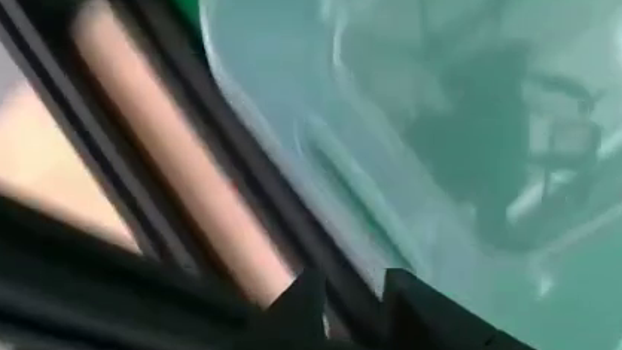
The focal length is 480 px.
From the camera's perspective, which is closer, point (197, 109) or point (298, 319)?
point (298, 319)

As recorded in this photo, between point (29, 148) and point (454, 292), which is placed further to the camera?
point (29, 148)

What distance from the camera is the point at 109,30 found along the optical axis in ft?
0.70

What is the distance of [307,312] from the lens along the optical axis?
0.08 meters

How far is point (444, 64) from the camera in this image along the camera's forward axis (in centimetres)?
18.5

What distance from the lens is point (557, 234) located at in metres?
0.18

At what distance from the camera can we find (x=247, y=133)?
20.1cm

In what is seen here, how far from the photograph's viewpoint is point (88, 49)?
21.7cm

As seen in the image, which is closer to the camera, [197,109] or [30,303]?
[30,303]

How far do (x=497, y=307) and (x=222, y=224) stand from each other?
11.8 cm

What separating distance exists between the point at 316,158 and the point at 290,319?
0.13 m

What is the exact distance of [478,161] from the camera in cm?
18.6

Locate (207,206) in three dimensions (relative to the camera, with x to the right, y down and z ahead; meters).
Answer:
(-0.044, 0.014, 0.207)

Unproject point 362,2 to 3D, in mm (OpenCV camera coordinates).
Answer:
(20, -67, 191)

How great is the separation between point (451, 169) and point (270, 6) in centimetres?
9.8

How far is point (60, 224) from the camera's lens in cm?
9.3

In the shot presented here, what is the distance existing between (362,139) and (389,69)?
2.9cm
